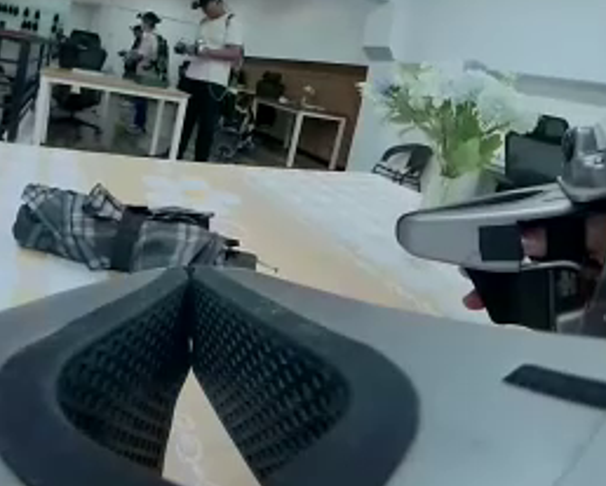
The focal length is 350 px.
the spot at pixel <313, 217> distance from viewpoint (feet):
2.0
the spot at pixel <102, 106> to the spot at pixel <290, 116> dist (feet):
7.8
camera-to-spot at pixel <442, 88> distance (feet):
1.6
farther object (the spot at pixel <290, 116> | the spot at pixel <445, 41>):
spot at pixel <290, 116>
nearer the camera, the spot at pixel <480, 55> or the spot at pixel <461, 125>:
spot at pixel <461, 125>
